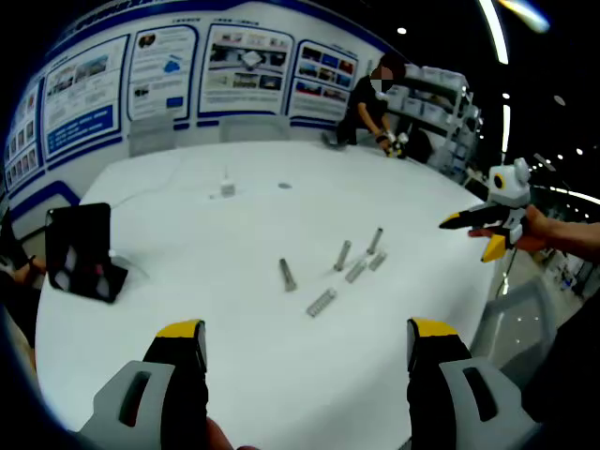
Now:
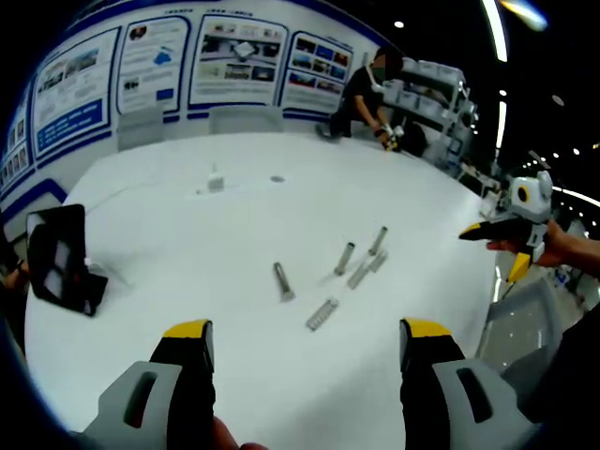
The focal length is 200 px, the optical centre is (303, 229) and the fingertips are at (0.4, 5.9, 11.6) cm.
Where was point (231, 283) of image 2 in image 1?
[239, 276]
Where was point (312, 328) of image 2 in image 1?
[312, 315]
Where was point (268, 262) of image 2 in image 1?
[274, 258]
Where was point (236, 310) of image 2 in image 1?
[242, 301]
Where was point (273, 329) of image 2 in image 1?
[276, 315]
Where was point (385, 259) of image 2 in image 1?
[384, 259]
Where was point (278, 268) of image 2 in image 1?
[283, 263]
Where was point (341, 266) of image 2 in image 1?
[340, 263]
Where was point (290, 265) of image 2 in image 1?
[293, 261]
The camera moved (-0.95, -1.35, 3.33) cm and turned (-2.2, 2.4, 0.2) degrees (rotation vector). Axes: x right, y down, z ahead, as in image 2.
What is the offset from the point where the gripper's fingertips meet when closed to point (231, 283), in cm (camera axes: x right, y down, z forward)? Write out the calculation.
In image 1: (239, 276)
Lens distortion: too large to triangulate
Depth by eye: about 24.6 cm
Right of the camera: about -9.6 cm
Down from the camera: about 7.1 cm
From the fingertips = (right, down, depth) - fingertips = (-9.6, 7.1, 24.6) - (0.4, 5.9, 11.6) = (-10.0, 1.2, 13.0) cm
Between the fingers? no
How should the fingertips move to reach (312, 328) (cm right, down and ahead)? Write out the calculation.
In image 1: (312, 315)
Lens distortion: too large to triangulate
Depth by eye: about 21.7 cm
Right of the camera: about 1.1 cm
Down from the camera: about 11.8 cm
From the fingertips = (right, down, depth) - fingertips = (1.1, 11.8, 21.7) - (0.4, 5.9, 11.6) = (0.7, 5.9, 10.1) cm
Between the fingers? no
